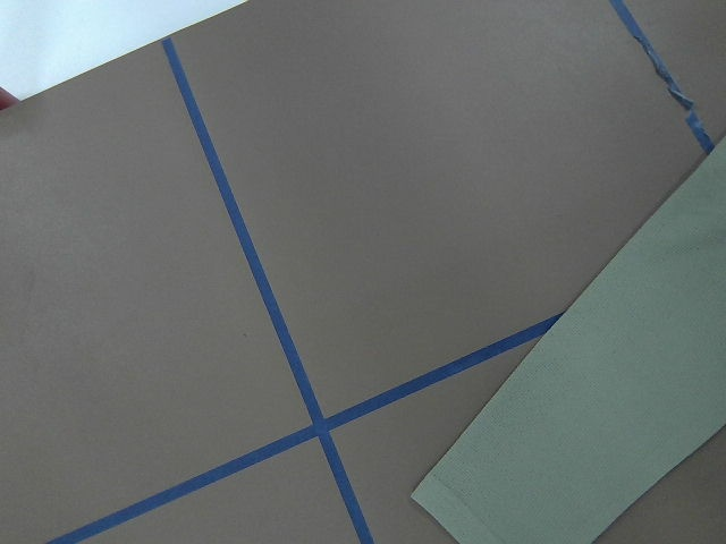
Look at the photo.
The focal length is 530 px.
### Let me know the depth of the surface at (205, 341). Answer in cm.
Looks like 45.9 cm.

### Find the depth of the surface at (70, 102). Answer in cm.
I'd say 51.1 cm.

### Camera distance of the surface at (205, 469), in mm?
That's 440 mm.

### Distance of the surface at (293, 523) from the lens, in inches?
Maybe 16.8 in.

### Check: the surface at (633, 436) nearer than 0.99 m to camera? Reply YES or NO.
YES

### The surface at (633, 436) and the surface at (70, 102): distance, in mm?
I get 588 mm.

